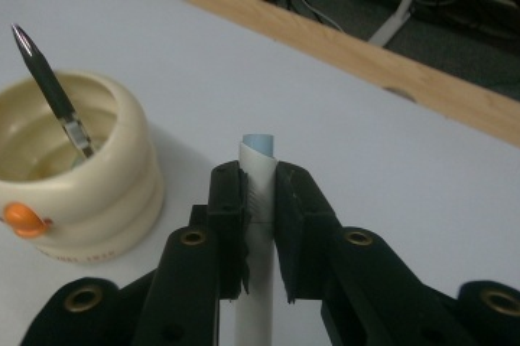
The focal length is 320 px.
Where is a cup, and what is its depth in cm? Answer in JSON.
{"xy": [78, 205], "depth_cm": 15.6}
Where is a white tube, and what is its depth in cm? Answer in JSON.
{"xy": [257, 162], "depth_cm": 8.6}
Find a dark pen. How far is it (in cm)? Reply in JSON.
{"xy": [36, 62], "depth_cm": 17.6}
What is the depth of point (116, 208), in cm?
17.7
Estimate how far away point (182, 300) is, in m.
0.052
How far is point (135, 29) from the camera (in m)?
0.378
